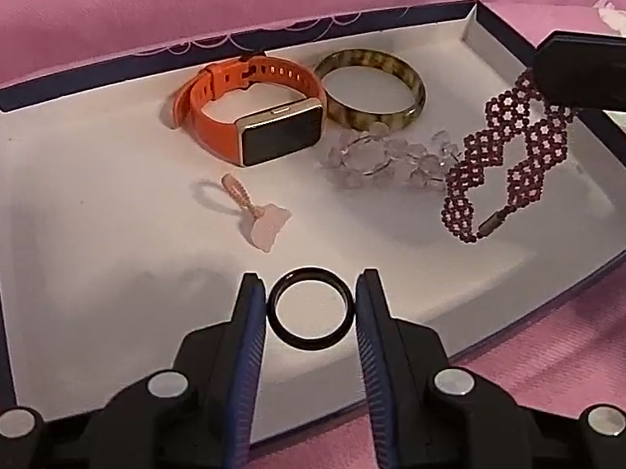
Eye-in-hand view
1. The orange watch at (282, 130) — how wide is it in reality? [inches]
2.7
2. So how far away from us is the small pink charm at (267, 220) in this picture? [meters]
0.207
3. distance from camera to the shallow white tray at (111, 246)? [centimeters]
19.2
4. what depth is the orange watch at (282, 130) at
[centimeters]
22.4
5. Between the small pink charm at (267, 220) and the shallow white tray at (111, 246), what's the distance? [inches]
2.6
